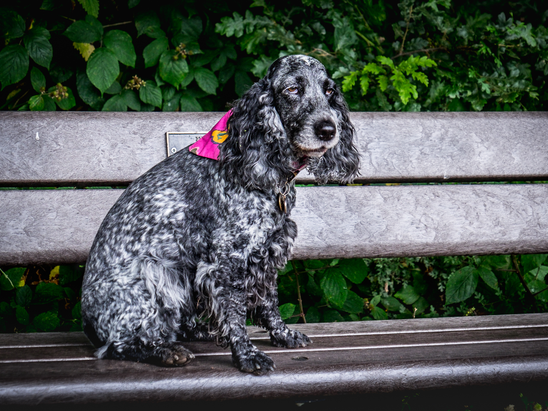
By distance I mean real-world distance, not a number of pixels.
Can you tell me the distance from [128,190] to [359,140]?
1326mm

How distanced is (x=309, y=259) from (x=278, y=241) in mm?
900

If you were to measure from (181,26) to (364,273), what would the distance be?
1886mm

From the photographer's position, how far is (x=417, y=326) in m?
2.26

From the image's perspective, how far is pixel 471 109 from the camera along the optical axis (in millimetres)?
3236

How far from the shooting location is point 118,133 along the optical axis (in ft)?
8.57

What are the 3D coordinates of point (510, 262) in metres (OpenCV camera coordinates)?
(1.66, 0.40, 3.37)

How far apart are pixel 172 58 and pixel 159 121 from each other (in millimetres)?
526

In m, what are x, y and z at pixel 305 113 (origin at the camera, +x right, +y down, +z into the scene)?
(0.13, -0.37, 1.93)

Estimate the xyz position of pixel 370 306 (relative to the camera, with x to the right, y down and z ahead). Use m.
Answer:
(0.69, 0.73, 3.46)

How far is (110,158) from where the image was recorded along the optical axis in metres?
2.59

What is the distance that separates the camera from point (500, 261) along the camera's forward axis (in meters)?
3.32

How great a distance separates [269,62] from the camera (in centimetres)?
303

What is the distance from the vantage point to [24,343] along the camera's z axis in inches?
80.6

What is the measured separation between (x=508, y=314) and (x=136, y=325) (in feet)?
5.99

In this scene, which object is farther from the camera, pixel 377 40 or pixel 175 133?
pixel 377 40

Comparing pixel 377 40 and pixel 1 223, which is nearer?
pixel 1 223

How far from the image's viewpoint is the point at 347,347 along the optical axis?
194 cm

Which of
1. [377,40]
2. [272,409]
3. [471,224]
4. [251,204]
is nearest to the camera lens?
[251,204]

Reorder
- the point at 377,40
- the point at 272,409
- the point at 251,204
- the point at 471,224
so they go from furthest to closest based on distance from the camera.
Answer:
the point at 377,40
the point at 471,224
the point at 272,409
the point at 251,204

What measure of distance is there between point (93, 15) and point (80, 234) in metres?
1.26

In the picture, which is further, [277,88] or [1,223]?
[1,223]

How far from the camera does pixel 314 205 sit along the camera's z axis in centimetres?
269
